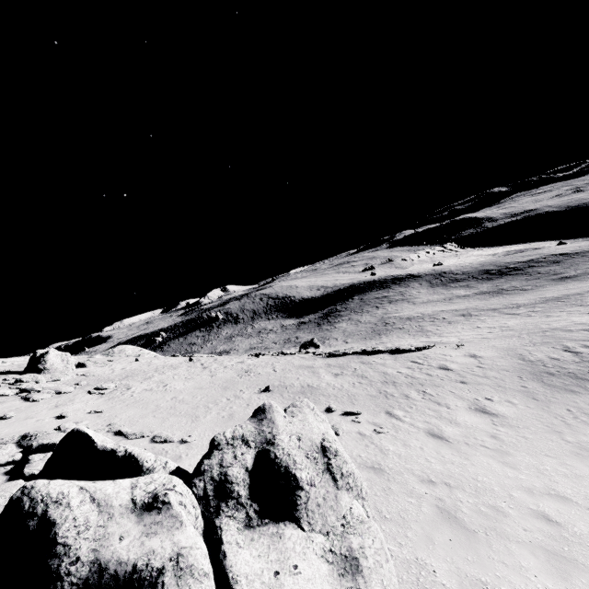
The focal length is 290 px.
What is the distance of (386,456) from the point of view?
9.30m

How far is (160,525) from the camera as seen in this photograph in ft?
14.1

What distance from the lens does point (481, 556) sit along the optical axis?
18.1ft

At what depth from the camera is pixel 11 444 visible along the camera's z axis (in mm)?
10477

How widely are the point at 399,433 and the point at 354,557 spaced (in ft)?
21.9

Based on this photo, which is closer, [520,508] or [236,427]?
[236,427]

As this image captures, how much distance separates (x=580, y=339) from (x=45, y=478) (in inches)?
1043

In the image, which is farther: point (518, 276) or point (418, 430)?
point (518, 276)

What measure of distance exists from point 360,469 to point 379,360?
1335 centimetres

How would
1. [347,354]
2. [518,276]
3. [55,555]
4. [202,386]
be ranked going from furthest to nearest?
[518,276] > [347,354] > [202,386] > [55,555]

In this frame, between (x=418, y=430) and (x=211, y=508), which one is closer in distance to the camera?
(x=211, y=508)

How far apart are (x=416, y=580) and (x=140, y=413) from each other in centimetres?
1295

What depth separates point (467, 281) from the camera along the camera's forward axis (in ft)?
223

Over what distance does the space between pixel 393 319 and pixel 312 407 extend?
4507 centimetres

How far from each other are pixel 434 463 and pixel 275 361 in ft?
59.0

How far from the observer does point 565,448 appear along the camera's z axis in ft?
30.5

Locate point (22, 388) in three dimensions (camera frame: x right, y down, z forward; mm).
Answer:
(-16175, 5610, 17516)

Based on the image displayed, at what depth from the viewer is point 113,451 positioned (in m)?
5.66

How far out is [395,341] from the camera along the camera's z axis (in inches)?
1480

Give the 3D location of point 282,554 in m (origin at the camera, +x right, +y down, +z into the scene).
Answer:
(-0.18, 4.16, 4.71)

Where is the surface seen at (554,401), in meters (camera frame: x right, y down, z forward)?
(10.92, 4.51, 12.38)

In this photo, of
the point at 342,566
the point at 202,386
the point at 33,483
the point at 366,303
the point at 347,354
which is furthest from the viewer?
the point at 366,303

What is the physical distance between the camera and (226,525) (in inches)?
192
